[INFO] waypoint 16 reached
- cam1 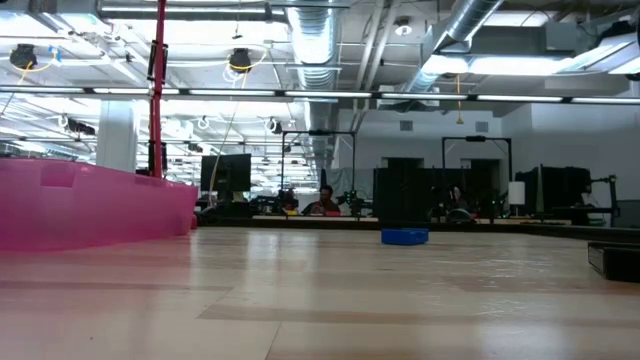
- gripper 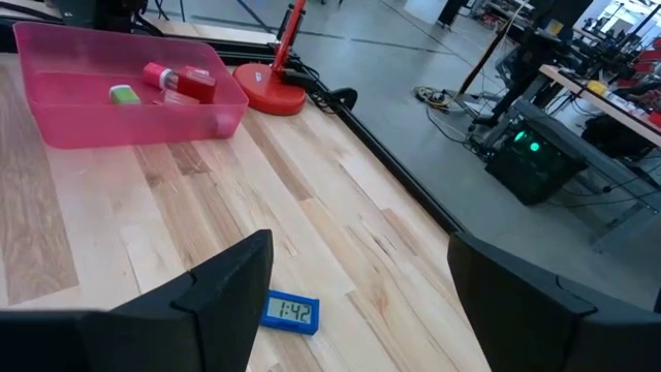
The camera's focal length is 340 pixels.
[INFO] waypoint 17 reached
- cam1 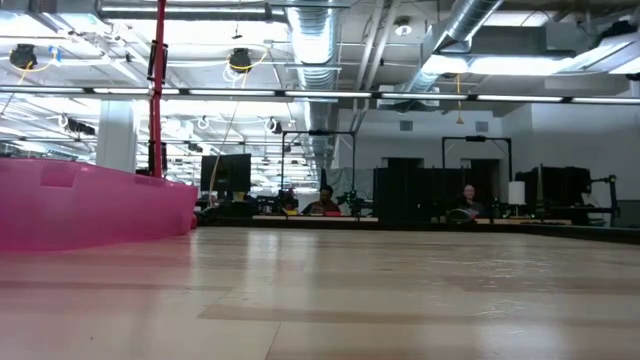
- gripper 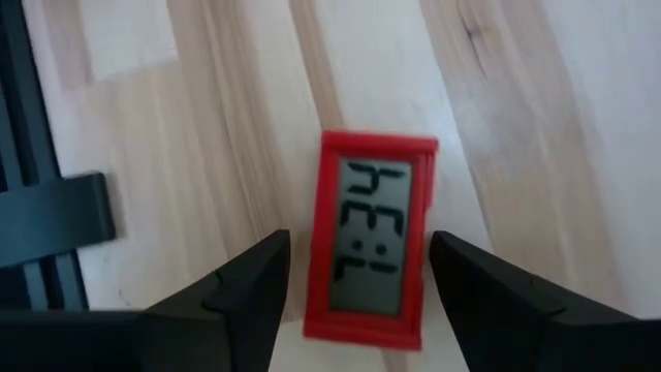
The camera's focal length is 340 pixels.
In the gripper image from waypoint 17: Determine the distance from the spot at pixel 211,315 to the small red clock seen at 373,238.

around 5.5 centimetres

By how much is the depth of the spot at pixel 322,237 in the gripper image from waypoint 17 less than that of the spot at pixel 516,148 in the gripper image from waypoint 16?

260.4 centimetres

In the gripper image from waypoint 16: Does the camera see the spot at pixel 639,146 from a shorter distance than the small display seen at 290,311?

no

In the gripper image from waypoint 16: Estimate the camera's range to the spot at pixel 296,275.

around 39.4 centimetres

